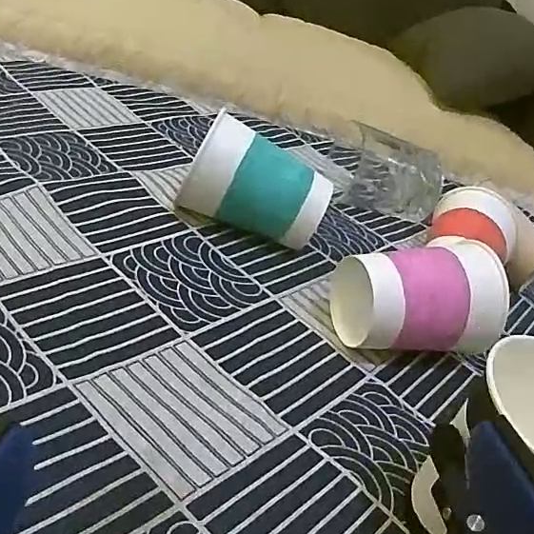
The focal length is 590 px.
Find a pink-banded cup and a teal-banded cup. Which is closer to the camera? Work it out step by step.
Pink-banded cup: at (418, 300), depth ≈ 32.0 cm
Teal-banded cup: at (256, 191), depth ≈ 37.5 cm
Comparison: 32.0 < 37.5
Closer: pink-banded cup
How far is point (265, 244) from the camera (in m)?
0.408
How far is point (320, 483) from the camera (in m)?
0.253
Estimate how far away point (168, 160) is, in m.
0.461
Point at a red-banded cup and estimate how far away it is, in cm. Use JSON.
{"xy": [475, 220], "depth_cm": 41.5}
